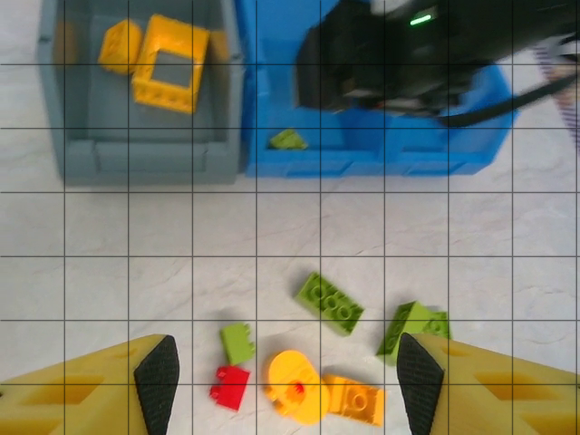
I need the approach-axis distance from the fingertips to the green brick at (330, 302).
Moving straight along its axis, the tool tip reaches the level of the green brick at (330, 302) after 213 millimetres.
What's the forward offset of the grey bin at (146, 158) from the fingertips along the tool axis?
The approach-axis offset between the TCP and the grey bin at (146, 158) is 235 millimetres.
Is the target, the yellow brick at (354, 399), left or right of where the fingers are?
Measured against the claw, the yellow brick at (354, 399) lies right.
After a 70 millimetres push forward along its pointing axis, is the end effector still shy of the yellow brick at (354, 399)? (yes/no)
yes
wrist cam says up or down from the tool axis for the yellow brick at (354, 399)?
The gripper, to aim squarely at the yellow brick at (354, 399), must move in the image down.
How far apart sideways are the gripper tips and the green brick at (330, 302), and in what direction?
The sideways correction needed to align the end effector with the green brick at (330, 302) is 45 millimetres right.
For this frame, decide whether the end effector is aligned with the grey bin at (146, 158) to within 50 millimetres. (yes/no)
no
